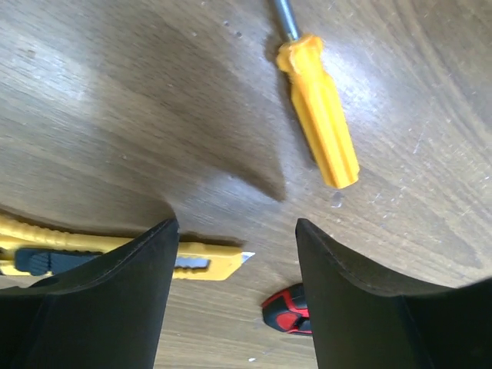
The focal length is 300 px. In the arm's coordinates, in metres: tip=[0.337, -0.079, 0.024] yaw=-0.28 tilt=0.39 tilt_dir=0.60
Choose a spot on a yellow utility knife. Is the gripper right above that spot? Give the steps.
Yellow utility knife: pixel (26, 244)
Spot straight below the gripper: (231, 214)
Gap right in the image ≈ -0.092 m
Gap up in the image ≈ 0.008 m (measured in the arm's xy plane; from this camera angle, the point appears below the landing spot)
Image right, in the arm's axes = (cos(yaw), sin(yaw)) = (cos(-0.28), sin(-0.28)) = (0.961, -0.276)
Image up, in the arm's axes = (-sin(yaw), cos(yaw)) = (0.276, 0.961)
Move = gap right × image right + gap up × image up = -0.092 × (0.961, -0.276) + 0.008 × (0.276, 0.961) = (-0.086, 0.033) m
New position = tip + move = (0.337, -0.079) + (-0.086, 0.033) = (0.251, -0.046) m
Distance to move = √((-0.086)² + 0.033²) = 0.092 m
Lined up (within 0.02 m)? 0.092 ≥ 0.02, so no
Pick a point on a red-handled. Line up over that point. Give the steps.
Red-handled: pixel (286, 314)
Spot straight below the gripper: (231, 214)
Gap right in the image ≈ 0.030 m
Gap up in the image ≈ -0.077 m
Image right, in the arm's axes = (cos(yaw), sin(yaw)) = (cos(-0.28), sin(-0.28)) = (0.961, -0.276)
Image up, in the arm's axes = (-sin(yaw), cos(yaw)) = (0.276, 0.961)
Move = gap right × image right + gap up × image up = 0.030 × (0.961, -0.276) + (-0.077) × (0.276, 0.961) = (0.008, -0.082) m
New position = tip + move = (0.337, -0.079) + (0.008, -0.082) = (0.345, -0.161) m
Distance to move = √(0.008² + (-0.082)²) = 0.082 m
Already lined up (within 0.02 m)? 0.082 ≥ 0.02, so no
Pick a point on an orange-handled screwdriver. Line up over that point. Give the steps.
Orange-handled screwdriver: pixel (317, 101)
Spot straight below the gripper: (231, 214)
Gap right in the image ≈ 0.034 m
Gap up in the image ≈ 0.061 m
Image right, in the arm's axes = (cos(yaw), sin(yaw)) = (cos(-0.28), sin(-0.28)) = (0.961, -0.276)
Image up, in the arm's axes = (-sin(yaw), cos(yaw)) = (0.276, 0.961)
Move = gap right × image right + gap up × image up = 0.034 × (0.961, -0.276) + 0.061 × (0.276, 0.961) = (0.050, 0.049) m
New position = tip + move = (0.337, -0.079) + (0.050, 0.049) = (0.387, -0.030) m
Distance to move = √(0.050² + 0.049²) = 0.070 m
Already lined up (within 0.02 m)? 0.070 ≥ 0.02, so no
